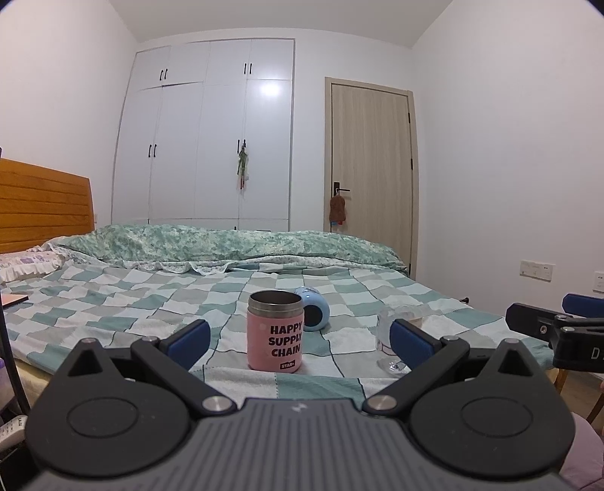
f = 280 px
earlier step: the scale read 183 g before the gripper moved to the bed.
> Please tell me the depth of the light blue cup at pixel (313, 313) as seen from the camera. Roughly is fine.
2 ft
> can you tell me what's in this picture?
a gripper faces a bed with a checked cover and a few items on it, including a pink cup, with a white wardrobe and a wooden door behind.
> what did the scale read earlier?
it read 183 g.
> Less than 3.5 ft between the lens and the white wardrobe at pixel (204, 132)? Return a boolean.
false
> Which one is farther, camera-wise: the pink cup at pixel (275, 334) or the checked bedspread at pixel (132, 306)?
the checked bedspread
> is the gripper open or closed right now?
the gripper is open.
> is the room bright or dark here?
bright and evenly lit
